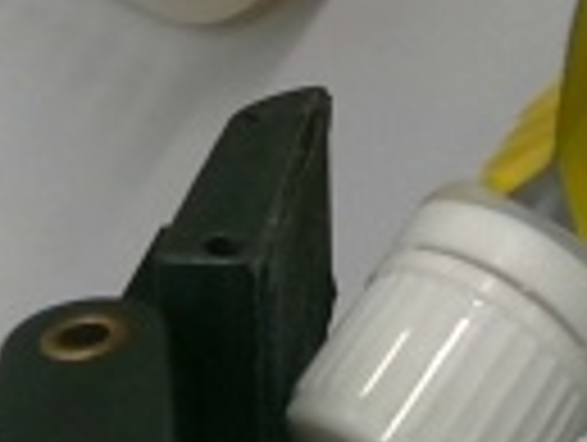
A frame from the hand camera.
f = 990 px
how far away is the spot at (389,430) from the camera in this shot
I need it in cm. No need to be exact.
approximately 9cm
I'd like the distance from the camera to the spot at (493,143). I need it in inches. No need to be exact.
approximately 10in
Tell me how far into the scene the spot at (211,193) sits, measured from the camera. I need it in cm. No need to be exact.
approximately 9cm
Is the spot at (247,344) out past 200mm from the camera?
nope
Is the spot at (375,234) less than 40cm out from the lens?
yep
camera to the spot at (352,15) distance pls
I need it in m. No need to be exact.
approximately 0.28m
